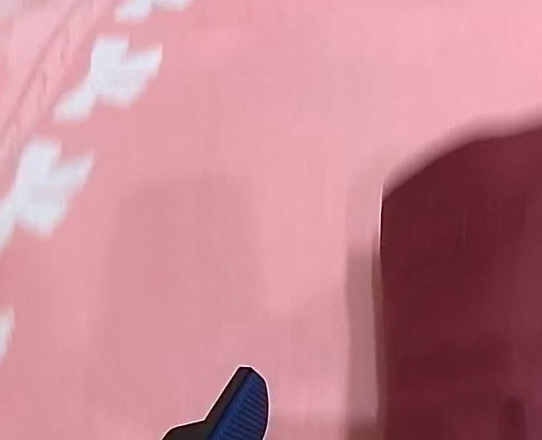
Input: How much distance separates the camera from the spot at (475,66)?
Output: Close to 40.1 cm.
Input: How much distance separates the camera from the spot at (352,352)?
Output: Close to 26.0 cm.
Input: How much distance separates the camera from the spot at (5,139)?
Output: Close to 45.3 cm.
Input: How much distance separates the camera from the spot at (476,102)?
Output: Close to 37.7 cm.
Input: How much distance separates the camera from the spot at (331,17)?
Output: Close to 47.3 cm.
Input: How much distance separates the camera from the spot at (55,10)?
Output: Close to 53.0 cm.
